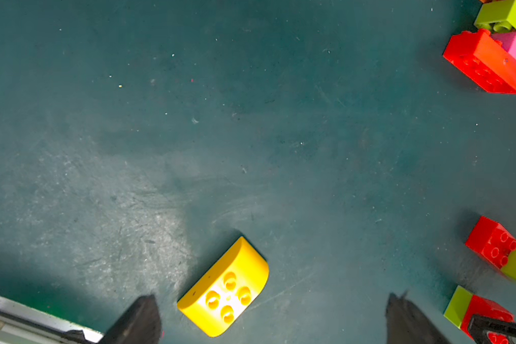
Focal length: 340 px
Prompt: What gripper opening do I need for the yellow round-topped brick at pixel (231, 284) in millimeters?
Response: 35 mm

